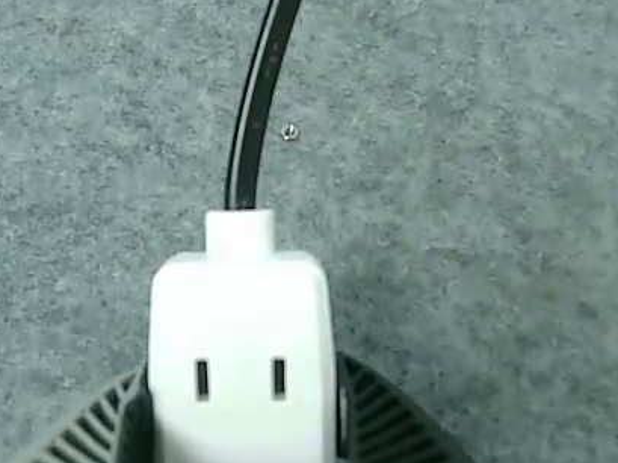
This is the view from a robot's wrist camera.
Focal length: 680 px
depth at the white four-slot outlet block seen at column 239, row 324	0.107 meters
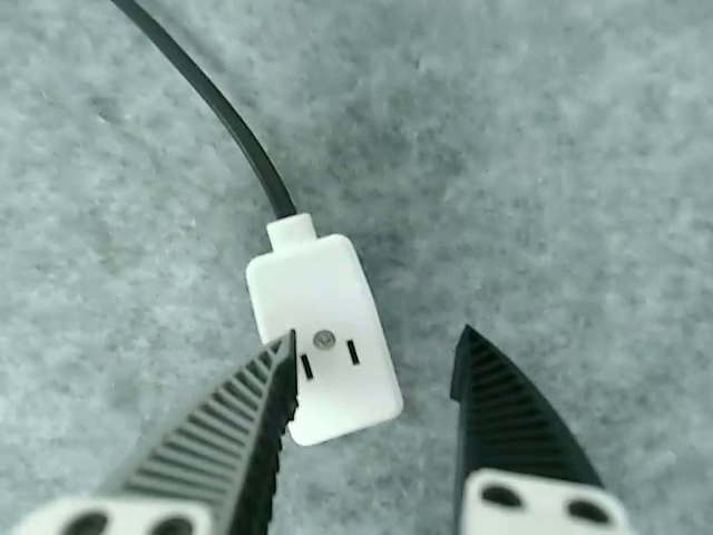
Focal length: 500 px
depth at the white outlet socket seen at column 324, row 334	0.123 meters
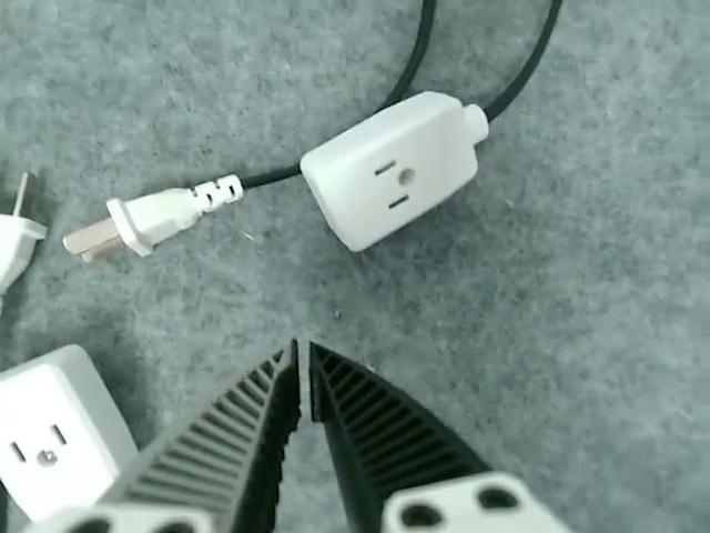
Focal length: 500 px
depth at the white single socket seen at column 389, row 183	0.146 meters
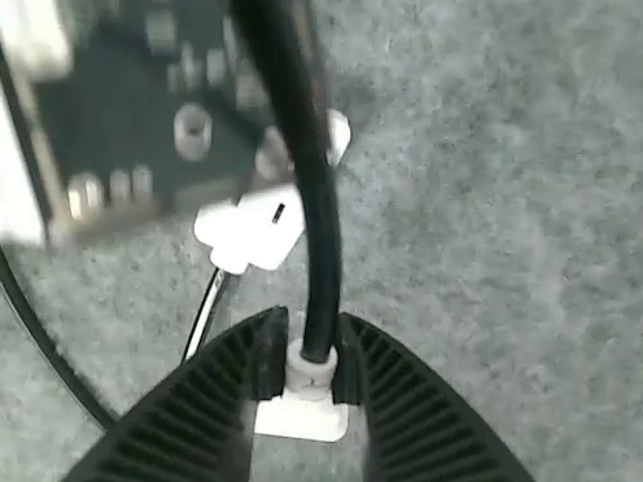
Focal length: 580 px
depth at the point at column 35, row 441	0.221 meters
